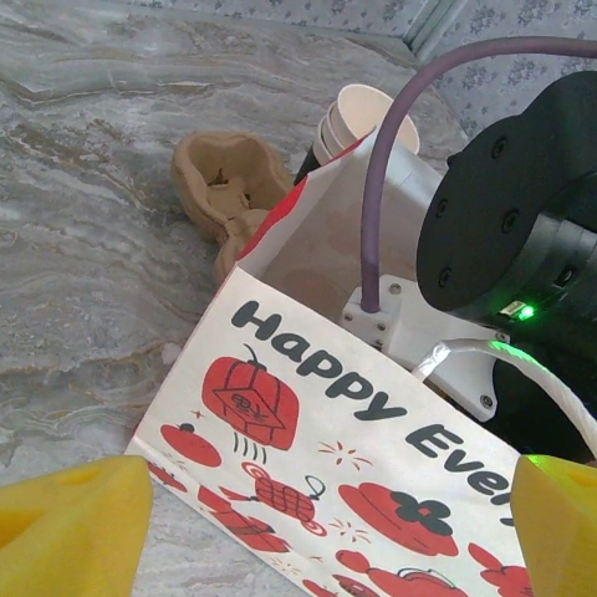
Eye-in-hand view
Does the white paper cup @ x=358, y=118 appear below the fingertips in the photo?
no
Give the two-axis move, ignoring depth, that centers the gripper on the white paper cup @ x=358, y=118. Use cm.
2.4 to the right, 3.1 up
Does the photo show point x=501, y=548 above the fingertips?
no
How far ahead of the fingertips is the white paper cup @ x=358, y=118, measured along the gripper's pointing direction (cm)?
38.1
